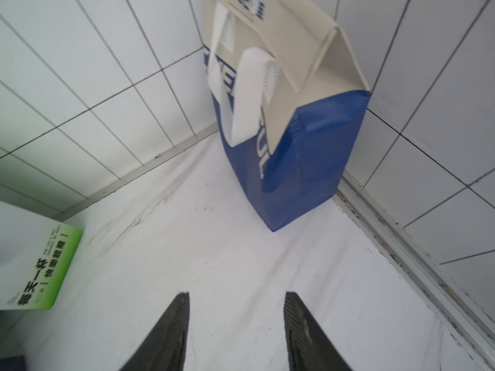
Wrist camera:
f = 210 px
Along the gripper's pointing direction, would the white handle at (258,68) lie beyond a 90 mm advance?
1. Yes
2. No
1. Yes
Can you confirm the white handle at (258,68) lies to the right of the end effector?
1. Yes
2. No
1. Yes
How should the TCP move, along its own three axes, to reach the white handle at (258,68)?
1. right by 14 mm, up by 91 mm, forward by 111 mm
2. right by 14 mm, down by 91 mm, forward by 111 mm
1. right by 14 mm, up by 91 mm, forward by 111 mm
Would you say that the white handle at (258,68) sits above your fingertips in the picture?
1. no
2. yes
2. yes
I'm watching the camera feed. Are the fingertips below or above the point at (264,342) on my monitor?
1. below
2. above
2. above
